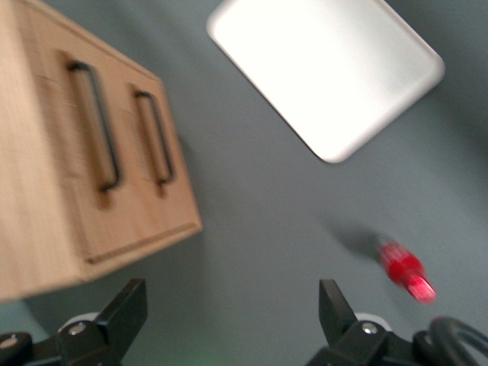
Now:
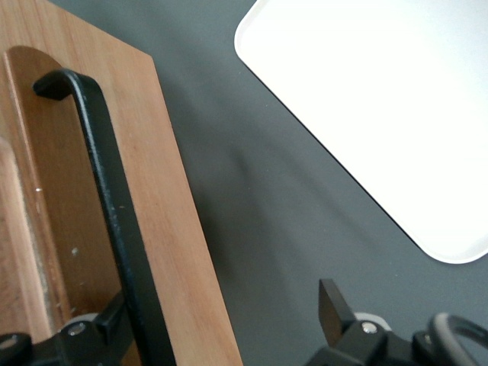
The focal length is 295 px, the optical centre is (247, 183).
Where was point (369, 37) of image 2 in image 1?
[296, 42]
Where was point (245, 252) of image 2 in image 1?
[215, 172]
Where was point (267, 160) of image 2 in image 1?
[232, 111]
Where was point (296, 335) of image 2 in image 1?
[245, 223]
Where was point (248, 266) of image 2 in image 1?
[216, 181]
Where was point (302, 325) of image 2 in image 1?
[249, 216]
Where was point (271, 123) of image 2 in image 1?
[237, 88]
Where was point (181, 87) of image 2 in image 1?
[175, 59]
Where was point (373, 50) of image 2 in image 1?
[298, 50]
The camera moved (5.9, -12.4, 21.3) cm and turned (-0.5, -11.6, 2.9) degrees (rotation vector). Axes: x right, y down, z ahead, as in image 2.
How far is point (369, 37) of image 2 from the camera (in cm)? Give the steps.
Match in image 1: (296, 42)
Lens distortion: small
Corrected for the turn = (296, 42) rotated by (0.5, 11.6, -2.9) degrees = (353, 27)
Shift in x = 353 - 369 = -16 px
Pixels from centre = 353 - 247 = 106 px
Depth = (focal length * move right - pixels from centre * move ahead) / shift = (295 * 5.9 - 106 * 21.3) / (-16) = (1740.5 - 2257.8) / (-16) = -517.3 / (-16) = 32.3 cm
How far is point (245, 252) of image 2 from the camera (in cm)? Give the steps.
Match in image 1: (215, 172)
Lens distortion: small
Corrected for the turn = (215, 172) rotated by (0.5, 11.6, -2.9) degrees = (274, 170)
Shift in y = 170 - 252 = -82 px
Pixels from centre = 170 - 183 = -13 px
Depth = (focal length * move down - pixels from centre * move ahead) / shift = (295 * (-12.4) - (-13) * 21.3) / (-82) = (-3658 - (-276.9)) / (-82) = -3381.1 / (-82) = 41.2 cm
